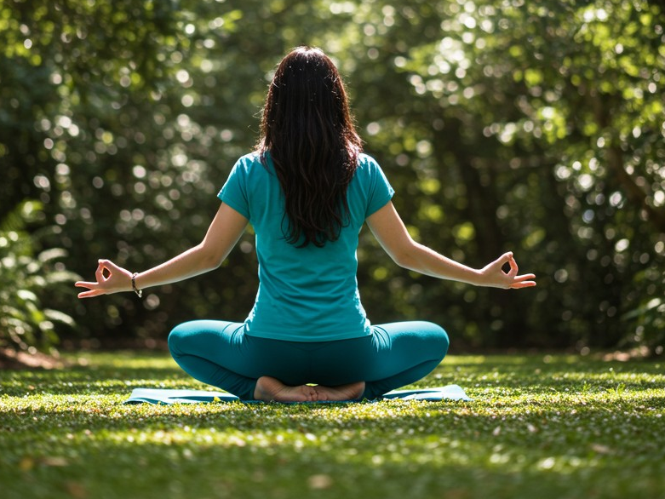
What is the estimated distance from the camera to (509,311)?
14.3 metres

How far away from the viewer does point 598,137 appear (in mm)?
10389

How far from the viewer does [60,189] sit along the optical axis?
12998 millimetres

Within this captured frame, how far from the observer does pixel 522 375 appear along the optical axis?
6551mm

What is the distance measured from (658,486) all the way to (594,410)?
1.61 meters

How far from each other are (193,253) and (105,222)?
30.7 feet

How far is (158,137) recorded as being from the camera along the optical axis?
45.6 feet

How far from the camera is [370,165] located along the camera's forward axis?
4560mm

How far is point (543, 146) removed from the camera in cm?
1254

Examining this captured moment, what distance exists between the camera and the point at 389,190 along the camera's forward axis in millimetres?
4591

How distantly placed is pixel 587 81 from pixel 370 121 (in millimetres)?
5263

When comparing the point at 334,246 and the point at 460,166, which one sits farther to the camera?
the point at 460,166

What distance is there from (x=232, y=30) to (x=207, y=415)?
6.79 m

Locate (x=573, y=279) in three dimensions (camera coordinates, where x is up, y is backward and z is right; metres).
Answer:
(-0.43, -13.60, 3.42)

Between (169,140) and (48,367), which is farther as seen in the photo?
(169,140)

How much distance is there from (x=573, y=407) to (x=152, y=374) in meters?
3.92

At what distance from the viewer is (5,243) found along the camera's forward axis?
30.6 feet

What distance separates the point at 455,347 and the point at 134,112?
5.82 meters

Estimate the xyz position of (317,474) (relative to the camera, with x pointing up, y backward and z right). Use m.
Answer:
(-0.60, -2.53, -0.04)

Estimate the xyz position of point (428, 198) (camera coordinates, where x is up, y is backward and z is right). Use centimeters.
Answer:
(85, -1591, 160)

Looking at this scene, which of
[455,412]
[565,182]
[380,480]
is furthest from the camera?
[565,182]

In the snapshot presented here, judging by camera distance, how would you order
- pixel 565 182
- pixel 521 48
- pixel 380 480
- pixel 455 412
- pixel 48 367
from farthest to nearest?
pixel 565 182
pixel 521 48
pixel 48 367
pixel 455 412
pixel 380 480

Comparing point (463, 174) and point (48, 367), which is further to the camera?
point (463, 174)
